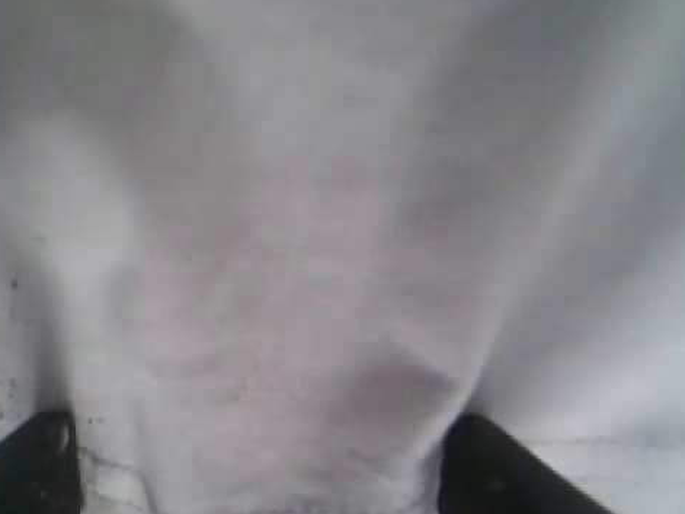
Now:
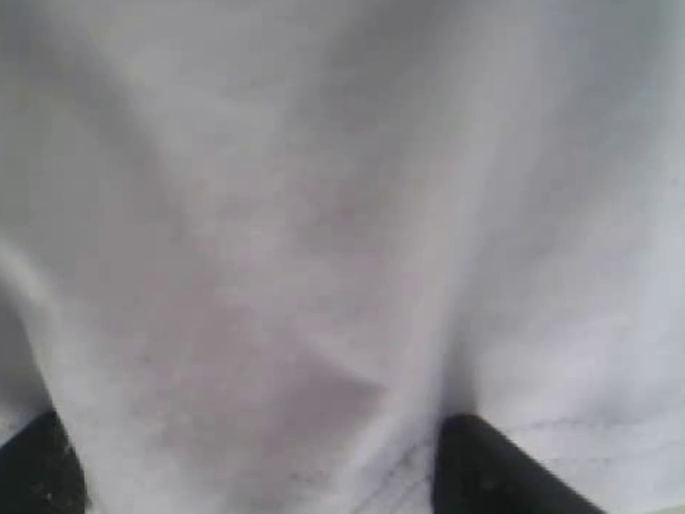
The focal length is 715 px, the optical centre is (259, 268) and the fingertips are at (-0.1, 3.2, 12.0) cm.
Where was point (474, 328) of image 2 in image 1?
[534, 339]
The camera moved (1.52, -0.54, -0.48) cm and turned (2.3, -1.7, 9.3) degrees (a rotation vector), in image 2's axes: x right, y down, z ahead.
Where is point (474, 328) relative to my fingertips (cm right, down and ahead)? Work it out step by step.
In image 1: (534, 339)
Lens distortion: small
Corrected for the turn = (534, 339) rotated by (-2.3, 1.7, -9.3) degrees = (570, 321)
Parallax in x = 570 - 474 = 96 px
Pixels from centre = 570 - 259 = 311 px
Depth = (focal length × move right - pixels from centre × move ahead) / parallax = (715 × 1.52 - 311 × (-0.48)) / 96 = (1086.8 - (-149.28)) / 96 = 1236.08 / 96 = 12.9 cm
Right of the camera = (x - centre x) × depth / focal length = (474 - 259) × 12.9 / 715 = 3.9 cm
Down from the camera = (y - centre y) × depth / focal length = (328 - 268) × 12.9 / 715 = 1.1 cm
From the fingertips = (right, down, depth) - fingertips = (3.9, 1.1, 12.9) - (-0.1, 3.2, 12.0) = (4.0, -2.1, 0.9) cm
Would the fingertips close on that exact spot? no
